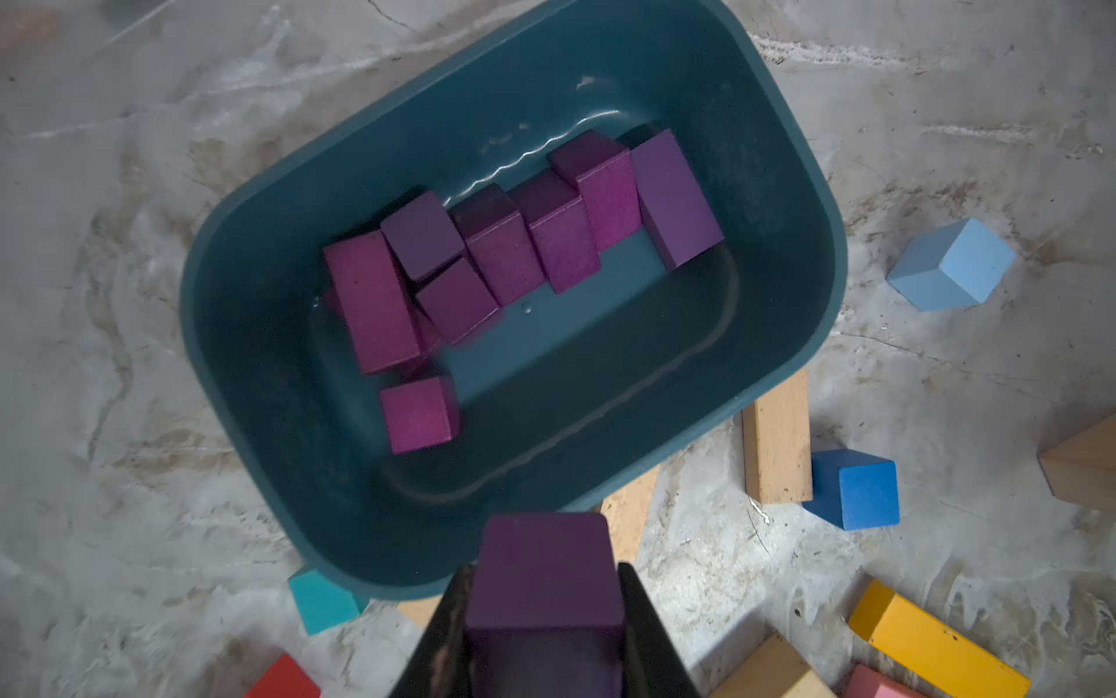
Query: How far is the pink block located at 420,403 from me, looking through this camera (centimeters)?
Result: 18 cm
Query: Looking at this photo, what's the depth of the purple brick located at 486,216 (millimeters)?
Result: 185 mm
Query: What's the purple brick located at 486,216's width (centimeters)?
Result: 3 cm
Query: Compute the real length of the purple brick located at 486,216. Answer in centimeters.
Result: 5 cm
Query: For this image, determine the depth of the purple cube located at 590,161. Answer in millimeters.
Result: 187 mm
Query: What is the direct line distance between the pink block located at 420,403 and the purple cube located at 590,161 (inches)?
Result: 5 in
